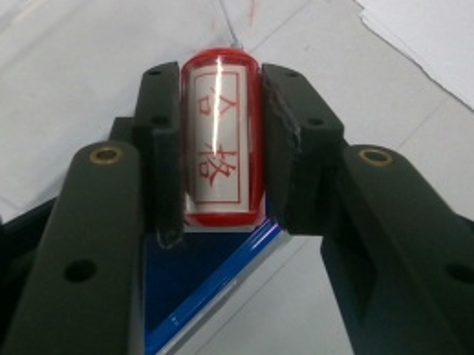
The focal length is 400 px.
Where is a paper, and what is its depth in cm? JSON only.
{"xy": [473, 4], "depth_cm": 22.3}
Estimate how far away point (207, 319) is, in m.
0.187
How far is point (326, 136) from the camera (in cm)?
8.1
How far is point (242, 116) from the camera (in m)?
0.105
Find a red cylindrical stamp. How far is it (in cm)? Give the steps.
Pixel: (220, 74)
Edges: (219, 48), (225, 225)
Size in pixels = sqrt((225 - 219)^2 + (225 - 48)^2) = 177 px
Real size: about 4.7 cm
Distance from the camera = focal length * real size / size in pixels = 400 * 4.7 / 177 = 10.6 cm
